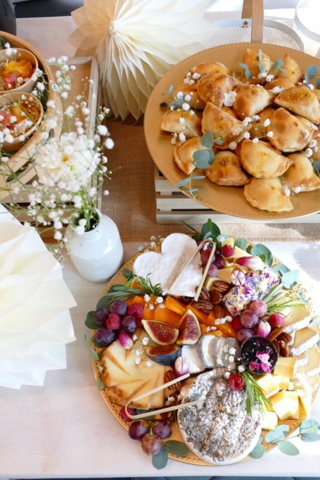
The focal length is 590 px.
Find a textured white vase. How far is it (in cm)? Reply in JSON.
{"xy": [97, 250], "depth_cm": 89.4}
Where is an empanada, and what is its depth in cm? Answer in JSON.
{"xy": [263, 159], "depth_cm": 88.9}
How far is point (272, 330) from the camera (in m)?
0.880
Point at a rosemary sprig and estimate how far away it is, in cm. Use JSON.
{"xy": [253, 394], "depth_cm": 83.5}
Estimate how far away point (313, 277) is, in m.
0.991
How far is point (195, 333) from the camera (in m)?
0.878
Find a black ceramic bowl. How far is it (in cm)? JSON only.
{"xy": [255, 348], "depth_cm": 84.7}
